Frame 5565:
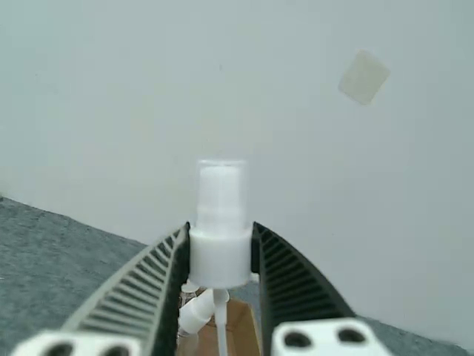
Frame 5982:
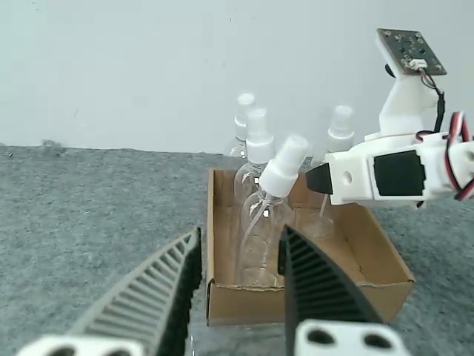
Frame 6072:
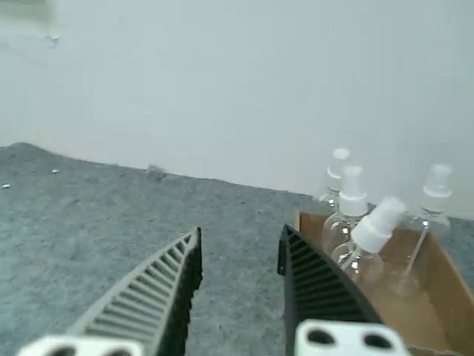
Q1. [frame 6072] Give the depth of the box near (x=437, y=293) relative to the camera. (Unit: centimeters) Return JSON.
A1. {"estimate_cm": 34.3}

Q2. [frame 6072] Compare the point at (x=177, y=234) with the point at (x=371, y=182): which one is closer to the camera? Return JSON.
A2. {"estimate": "point at (x=177, y=234)"}

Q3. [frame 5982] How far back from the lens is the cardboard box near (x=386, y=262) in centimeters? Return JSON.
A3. {"estimate_cm": 29.6}

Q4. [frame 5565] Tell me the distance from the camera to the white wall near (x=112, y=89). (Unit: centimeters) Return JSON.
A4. {"estimate_cm": 46.4}

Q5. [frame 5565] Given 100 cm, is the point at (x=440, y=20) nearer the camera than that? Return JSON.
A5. {"estimate": true}

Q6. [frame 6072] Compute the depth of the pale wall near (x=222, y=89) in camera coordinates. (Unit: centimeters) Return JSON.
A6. {"estimate_cm": 48.9}

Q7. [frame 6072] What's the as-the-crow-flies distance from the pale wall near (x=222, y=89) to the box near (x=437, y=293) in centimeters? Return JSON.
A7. {"estimate_cm": 36.6}

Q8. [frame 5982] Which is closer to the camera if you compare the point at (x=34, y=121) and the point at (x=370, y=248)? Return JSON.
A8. {"estimate": "point at (x=370, y=248)"}

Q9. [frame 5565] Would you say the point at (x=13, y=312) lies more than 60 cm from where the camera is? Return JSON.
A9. {"estimate": false}

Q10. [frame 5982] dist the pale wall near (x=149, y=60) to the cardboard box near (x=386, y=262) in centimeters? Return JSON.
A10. {"estimate_cm": 36.8}

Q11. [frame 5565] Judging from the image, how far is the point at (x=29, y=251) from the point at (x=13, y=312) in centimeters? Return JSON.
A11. {"estimate_cm": 10.5}

